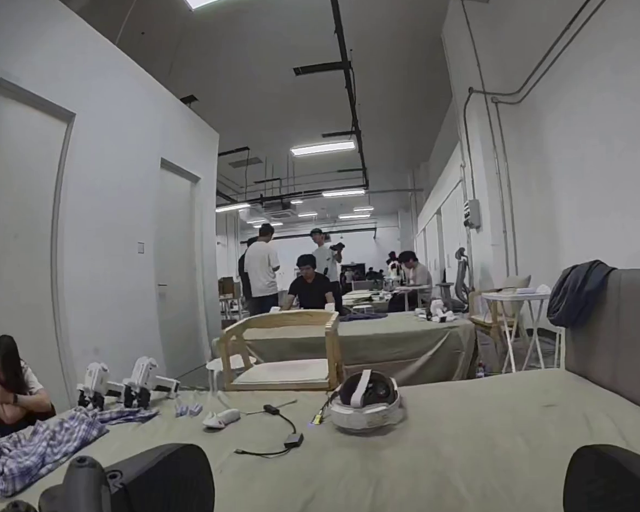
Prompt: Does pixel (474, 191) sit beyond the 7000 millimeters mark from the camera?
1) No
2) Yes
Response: 1

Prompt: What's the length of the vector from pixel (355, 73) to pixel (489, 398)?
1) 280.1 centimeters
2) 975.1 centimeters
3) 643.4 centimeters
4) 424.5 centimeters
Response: 3

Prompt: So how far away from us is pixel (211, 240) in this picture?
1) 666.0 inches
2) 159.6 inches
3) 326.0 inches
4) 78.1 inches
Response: 2

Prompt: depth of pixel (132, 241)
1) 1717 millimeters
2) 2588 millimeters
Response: 2

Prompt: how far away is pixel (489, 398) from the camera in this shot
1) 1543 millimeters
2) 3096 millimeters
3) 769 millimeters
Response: 3

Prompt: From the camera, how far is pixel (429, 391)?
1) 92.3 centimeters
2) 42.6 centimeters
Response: 1

